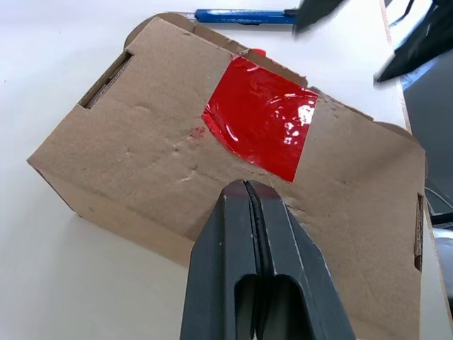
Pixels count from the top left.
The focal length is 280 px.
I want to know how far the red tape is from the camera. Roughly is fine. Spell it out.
one hundred twenty-two millimetres

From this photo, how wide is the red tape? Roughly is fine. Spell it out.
forty-five millimetres

